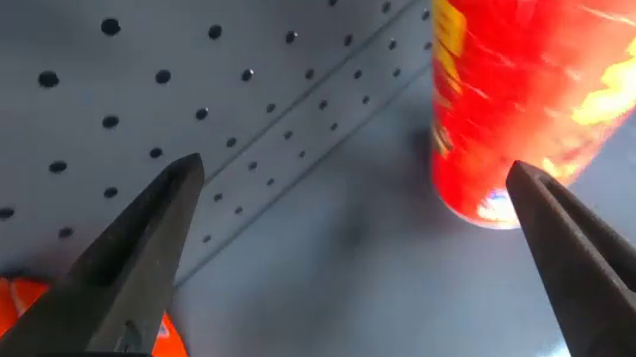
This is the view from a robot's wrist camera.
Question: Checking: how far is the surface at [5, 263] from my camera right now in inches?
Answer: approximately 6.3 inches

Question: If I'm looking through this camera, how far away is the surface at [36, 109] in inches?
Answer: approximately 5.2 inches

Question: Tell me the distance from the viewpoint to the surface at [317, 208]. Report lengths in inches.
Answer: approximately 9.1 inches

Question: I need to know: is the surface at [42, 116] nearer the camera than the surface at [411, 315] is? (Y/N)
Answer: Y

Question: Is the surface at [49, 135] more than 12 inches from where the picture was taken? (Y/N)
Answer: N

Question: Range to the surface at [458, 264] in inches?
Answer: approximately 7.8 inches

